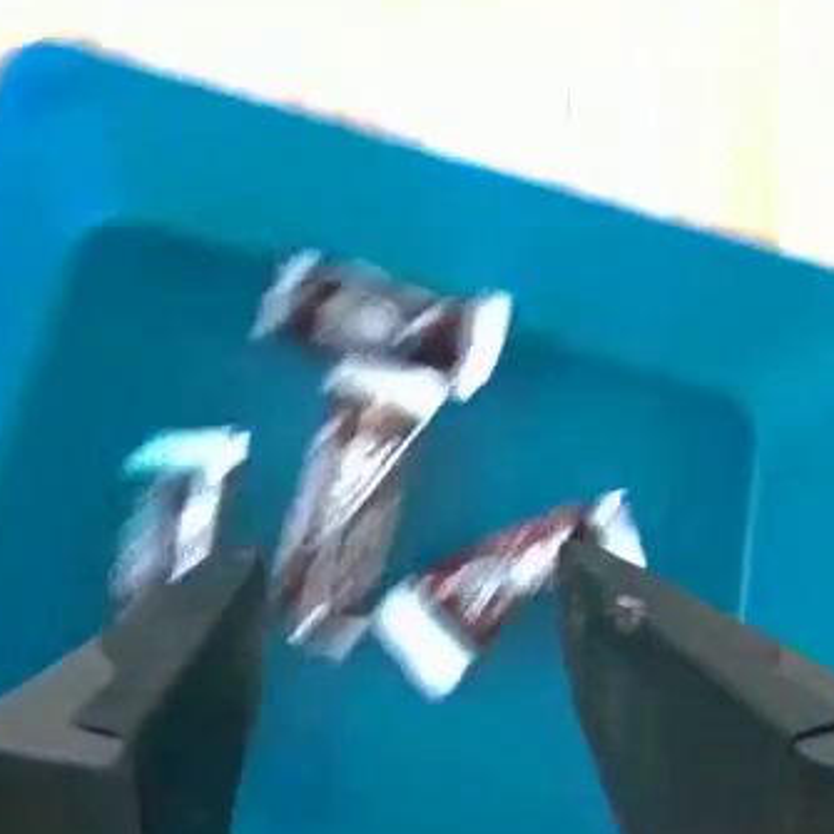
* **L/R offset from the jaws to the brown candy bar near [449, 606]:** 2.0 cm to the right
* **Camera frame vertical offset sign from the tool axis for the brown candy bar near [449, 606]:** Down
* **the brown candy bar near [449, 606] depth value:** 23.9 cm
